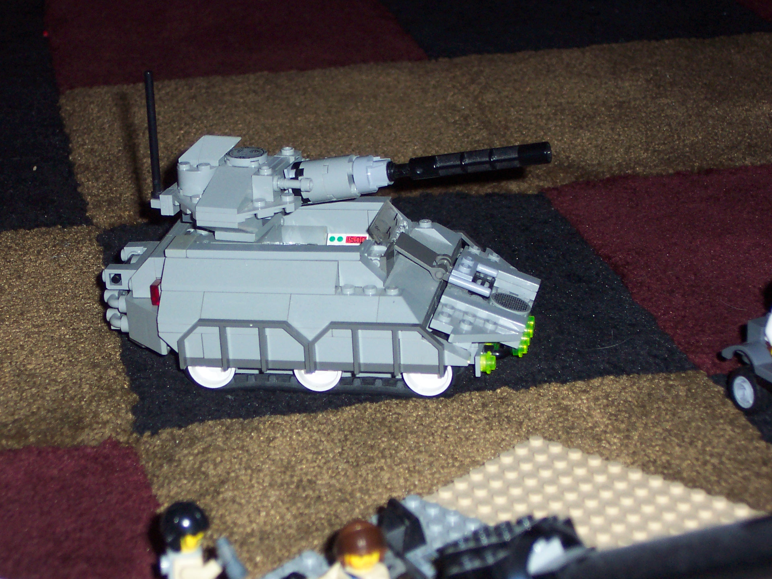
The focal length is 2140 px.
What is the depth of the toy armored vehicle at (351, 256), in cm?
79.4
